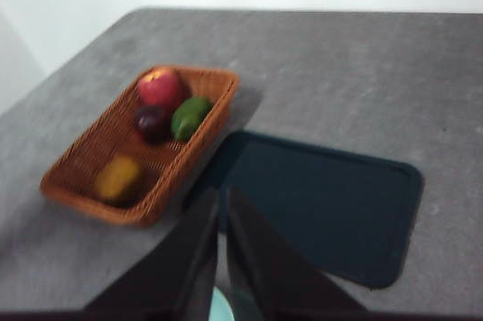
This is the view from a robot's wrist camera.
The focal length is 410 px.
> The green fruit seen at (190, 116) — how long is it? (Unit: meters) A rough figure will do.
Approximately 0.07 meters.
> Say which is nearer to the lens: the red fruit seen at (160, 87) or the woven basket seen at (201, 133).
The woven basket.
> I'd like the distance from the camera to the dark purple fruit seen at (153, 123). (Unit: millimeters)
Approximately 600 millimeters.
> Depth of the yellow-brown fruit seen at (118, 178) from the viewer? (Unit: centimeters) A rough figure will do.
Approximately 53 centimeters.
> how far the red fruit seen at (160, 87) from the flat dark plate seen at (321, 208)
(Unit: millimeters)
Approximately 305 millimeters.
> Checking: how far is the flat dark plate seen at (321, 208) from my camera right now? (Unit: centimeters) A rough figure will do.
Approximately 48 centimeters.
